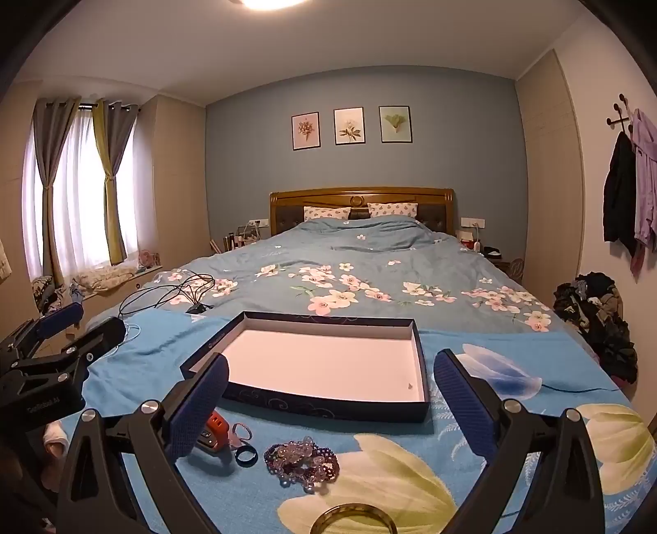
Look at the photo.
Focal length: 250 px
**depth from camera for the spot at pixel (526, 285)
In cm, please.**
201.6

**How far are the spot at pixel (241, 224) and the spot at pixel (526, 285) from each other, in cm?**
320.4

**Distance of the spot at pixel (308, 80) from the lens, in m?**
2.030

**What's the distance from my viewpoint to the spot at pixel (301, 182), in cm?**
242.7

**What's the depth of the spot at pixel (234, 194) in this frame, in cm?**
264.6

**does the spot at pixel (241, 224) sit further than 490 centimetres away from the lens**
No.

